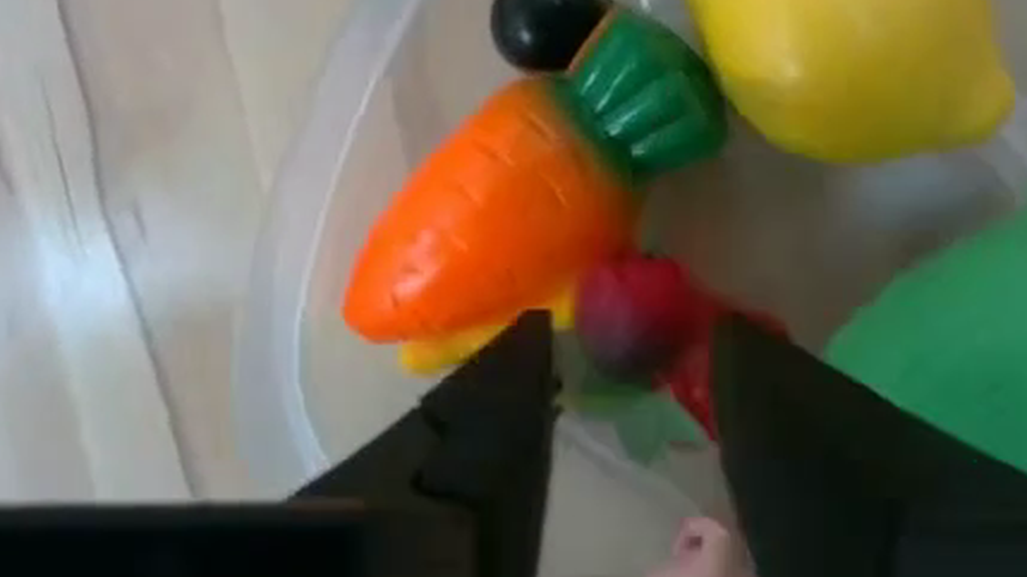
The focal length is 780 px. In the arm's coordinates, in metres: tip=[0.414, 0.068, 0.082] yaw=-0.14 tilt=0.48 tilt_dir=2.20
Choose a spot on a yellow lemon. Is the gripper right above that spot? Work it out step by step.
Yellow lemon: pixel (841, 22)
Where the gripper would land: (684, 309)
Error right in the picture ≈ 0.028 m
Error up in the picture ≈ 0.049 m
Picture right, in the arm's axes = (cos(yaw), sin(yaw)) = (cos(-0.14), sin(-0.14)) = (0.990, -0.140)
Picture up, in the arm's axes = (-sin(yaw), cos(yaw)) = (0.140, 0.990)
Move = error right × picture right + error up × picture up = 0.028 × (0.990, -0.140) + 0.049 × (0.140, 0.990) = (0.035, 0.045) m
New position = tip + move = (0.414, 0.068) + (0.035, 0.045) = (0.449, 0.113) m
Distance to move = √(0.035² + 0.045²) = 0.057 m
Lined up (within 0.02 m)? 0.057 ≥ 0.02, so no
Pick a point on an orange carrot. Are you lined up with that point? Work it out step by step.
Orange carrot: pixel (484, 226)
Where the gripper would land: (684, 309)
Error right in the picture ≈ -0.037 m
Error up in the picture ≈ 0.015 m
Picture right, in the arm's axes = (cos(yaw), sin(yaw)) = (cos(-0.14), sin(-0.14)) = (0.990, -0.140)
Picture up, in the arm's axes = (-sin(yaw), cos(yaw)) = (0.140, 0.990)
Move = error right × picture right + error up × picture up = -0.037 × (0.990, -0.140) + 0.015 × (0.140, 0.990) = (-0.035, 0.020) m
New position = tip + move = (0.414, 0.068) + (-0.035, 0.020) = (0.379, 0.088) m
Distance to move = √((-0.035)² + 0.020²) = 0.040 m
Lined up (within 0.02 m)? 0.040 ≥ 0.02, so no
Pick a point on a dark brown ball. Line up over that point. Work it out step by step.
Dark brown ball: pixel (544, 5)
Where the gripper would land: (684, 309)
Error right in the picture ≈ -0.030 m
Error up in the picture ≈ 0.059 m
Picture right, in the arm's axes = (cos(yaw), sin(yaw)) = (cos(-0.14), sin(-0.14)) = (0.990, -0.140)
Picture up, in the arm's axes = (-sin(yaw), cos(yaw)) = (0.140, 0.990)
Move = error right × picture right + error up × picture up = -0.030 × (0.990, -0.140) + 0.059 × (0.140, 0.990) = (-0.021, 0.063) m
New position = tip + move = (0.414, 0.068) + (-0.021, 0.063) = (0.393, 0.131) m
Distance to move = √((-0.021)² + 0.063²) = 0.066 m
Lined up before the move (within 0.02 m)? 0.066 ≥ 0.02, so no
